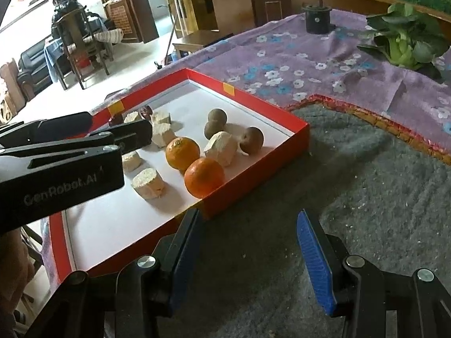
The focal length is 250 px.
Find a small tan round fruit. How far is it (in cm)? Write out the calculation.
Location: (251, 142)
Opposite edges: (245, 153), (258, 128)
Apparent size = √((258 − 245)² + (153 − 128)²) = 28 px
Real size ≈ 2.6 cm
Depth = focal length × real size / apparent size = 250 × 2.6 / 28 = 23.2 cm
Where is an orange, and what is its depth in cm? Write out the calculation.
Location: (205, 174)
Opposite edges: (187, 188), (219, 164)
Apparent size = √((219 − 187)² + (188 − 164)²) = 40 px
Real size ≈ 3.3 cm
Depth = focal length × real size / apparent size = 250 × 3.3 / 40 = 20.6 cm
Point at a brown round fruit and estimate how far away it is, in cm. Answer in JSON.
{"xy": [214, 124], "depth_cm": 26.8}
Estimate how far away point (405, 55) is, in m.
0.320
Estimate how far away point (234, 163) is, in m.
0.237
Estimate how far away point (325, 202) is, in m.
0.199
